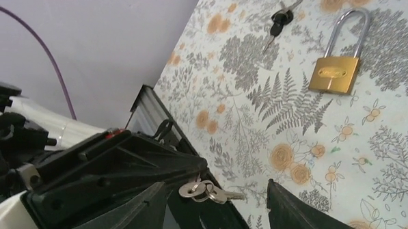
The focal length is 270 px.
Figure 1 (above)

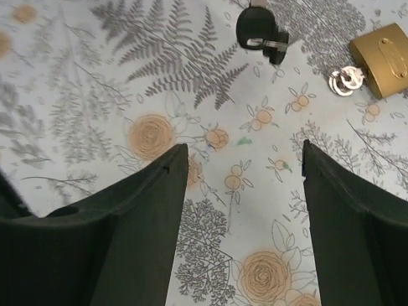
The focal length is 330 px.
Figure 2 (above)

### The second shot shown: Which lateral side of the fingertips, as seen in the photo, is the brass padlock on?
right

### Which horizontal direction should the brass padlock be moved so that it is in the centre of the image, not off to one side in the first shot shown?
left

